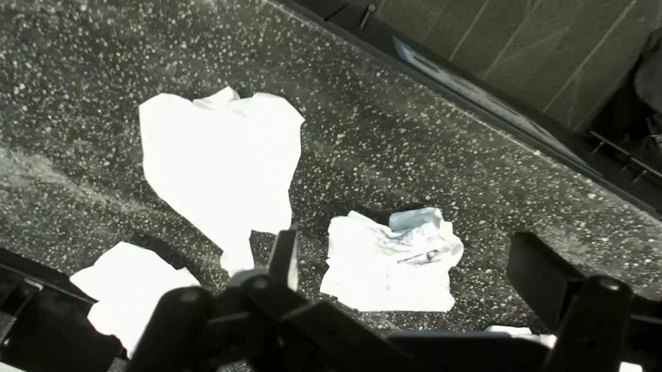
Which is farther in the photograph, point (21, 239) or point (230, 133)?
point (21, 239)

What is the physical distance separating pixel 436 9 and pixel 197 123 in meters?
0.943

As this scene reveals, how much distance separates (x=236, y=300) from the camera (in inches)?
4.42

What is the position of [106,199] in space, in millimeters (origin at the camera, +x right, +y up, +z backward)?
(-188, -12, -331)

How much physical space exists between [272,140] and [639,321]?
0.752ft

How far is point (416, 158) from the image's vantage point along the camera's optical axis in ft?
0.951

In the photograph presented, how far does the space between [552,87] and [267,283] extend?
1196 mm

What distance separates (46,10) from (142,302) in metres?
0.224

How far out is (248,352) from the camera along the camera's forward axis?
0.113 m

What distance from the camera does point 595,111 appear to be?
43.57 inches

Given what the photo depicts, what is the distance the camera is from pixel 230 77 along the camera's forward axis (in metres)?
0.276

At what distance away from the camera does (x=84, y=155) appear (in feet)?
1.029

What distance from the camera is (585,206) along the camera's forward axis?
0.967 ft

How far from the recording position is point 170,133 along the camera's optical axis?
0.263 m

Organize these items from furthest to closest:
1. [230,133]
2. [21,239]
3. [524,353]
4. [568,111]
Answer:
1. [568,111]
2. [21,239]
3. [230,133]
4. [524,353]

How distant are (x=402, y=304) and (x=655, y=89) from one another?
1041 mm

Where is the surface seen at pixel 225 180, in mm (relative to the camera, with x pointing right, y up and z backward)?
(-75, 4, -283)

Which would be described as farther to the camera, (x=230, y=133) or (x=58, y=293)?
(x=58, y=293)

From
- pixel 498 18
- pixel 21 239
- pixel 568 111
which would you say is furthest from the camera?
pixel 568 111

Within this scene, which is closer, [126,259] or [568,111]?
[126,259]

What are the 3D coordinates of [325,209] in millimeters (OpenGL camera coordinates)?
(-4, -19, -316)

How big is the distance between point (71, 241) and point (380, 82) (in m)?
0.305

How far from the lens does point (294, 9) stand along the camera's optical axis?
0.256 metres
